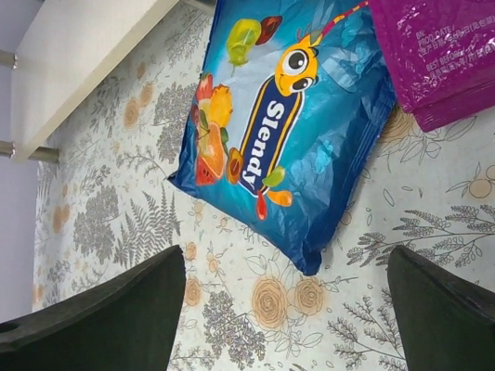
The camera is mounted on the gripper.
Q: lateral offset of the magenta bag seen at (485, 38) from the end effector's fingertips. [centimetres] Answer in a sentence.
Compared with the fingertips, the magenta bag seen at (485, 38) sits off to the side by 8.1cm right.

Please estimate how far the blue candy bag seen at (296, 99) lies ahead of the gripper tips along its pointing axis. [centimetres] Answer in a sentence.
Projected onto the approach axis, the distance from the fingertips to the blue candy bag seen at (296, 99) comes to 14.1cm.

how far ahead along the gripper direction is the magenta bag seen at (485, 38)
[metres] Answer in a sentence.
The along-axis distance from the fingertips to the magenta bag seen at (485, 38) works out to 0.075m.

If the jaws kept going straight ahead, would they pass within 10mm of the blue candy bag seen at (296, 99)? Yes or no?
No

